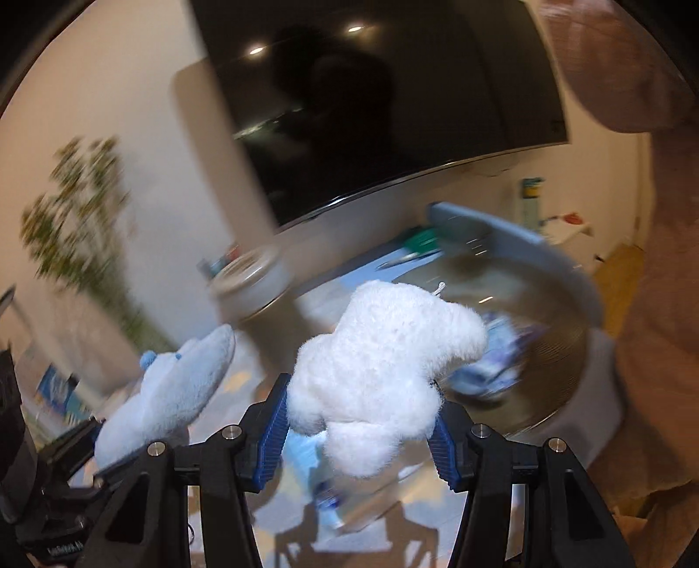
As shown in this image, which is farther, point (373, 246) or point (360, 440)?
point (373, 246)

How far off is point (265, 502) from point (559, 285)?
44.1cm

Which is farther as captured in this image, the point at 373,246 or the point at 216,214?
the point at 373,246

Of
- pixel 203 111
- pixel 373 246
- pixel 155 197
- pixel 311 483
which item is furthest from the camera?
pixel 373 246

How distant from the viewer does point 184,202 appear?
0.423 meters

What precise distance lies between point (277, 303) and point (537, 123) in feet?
2.676

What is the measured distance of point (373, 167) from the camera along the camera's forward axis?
432 millimetres

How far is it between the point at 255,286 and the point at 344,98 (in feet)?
1.233

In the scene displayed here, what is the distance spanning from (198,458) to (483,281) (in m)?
0.382

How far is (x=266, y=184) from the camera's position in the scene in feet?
1.272

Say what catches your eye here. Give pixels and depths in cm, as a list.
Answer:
- blurred round metal bin (546, 350): 25.7 cm
- dark television (385, 101): 37.3 cm

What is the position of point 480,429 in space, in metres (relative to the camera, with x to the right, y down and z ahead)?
(0.041, 0.038, 0.072)

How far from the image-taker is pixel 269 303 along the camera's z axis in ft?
0.702

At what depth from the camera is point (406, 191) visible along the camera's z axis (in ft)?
1.909

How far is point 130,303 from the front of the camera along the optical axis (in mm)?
411

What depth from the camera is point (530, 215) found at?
2.222ft

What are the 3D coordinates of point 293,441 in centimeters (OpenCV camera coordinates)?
(-5.6, 12.7, 23.4)

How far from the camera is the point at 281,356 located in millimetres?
244
